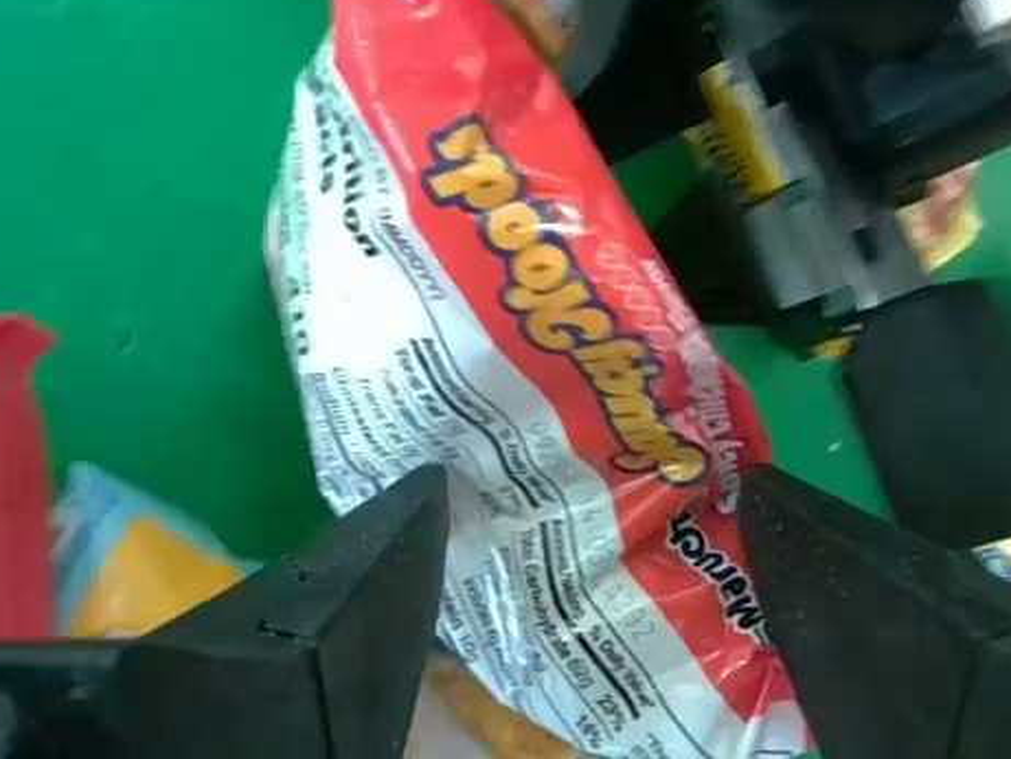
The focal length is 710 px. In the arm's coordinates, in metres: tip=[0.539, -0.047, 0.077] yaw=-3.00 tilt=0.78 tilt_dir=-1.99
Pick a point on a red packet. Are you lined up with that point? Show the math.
Red packet: pixel (549, 431)
Spot straight below the gripper: (580, 498)
Gap right in the image ≈ -0.007 m
Gap up in the image ≈ 0.010 m
Image right, in the arm's axes = (cos(yaw), sin(yaw)) = (cos(-3.00), sin(-3.00)) = (-0.990, -0.141)
Image up, in the arm's axes = (-sin(yaw), cos(yaw)) = (0.141, -0.990)
Move = gap right · image right + gap up · image up = -0.007 · (-0.990, -0.141) + 0.010 · (0.141, -0.990) = (0.008, -0.009) m
New position = tip + move = (0.539, -0.047) + (0.008, -0.009) = (0.547, -0.056) m
Distance to move = √(0.008² + (-0.009)²) = 0.012 m
Lined up (within 0.02 m)? 0.012 < 0.02, so yes
